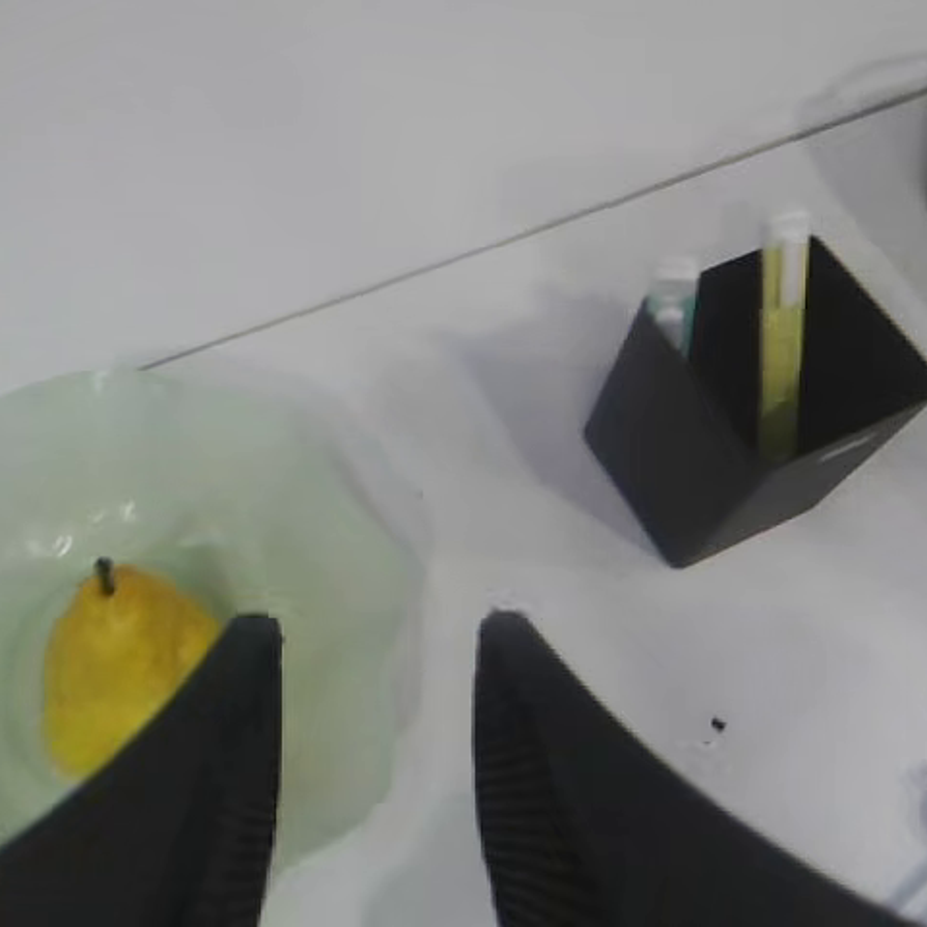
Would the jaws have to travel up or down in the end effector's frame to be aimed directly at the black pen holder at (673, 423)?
down
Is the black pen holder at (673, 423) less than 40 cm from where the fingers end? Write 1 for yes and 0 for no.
1
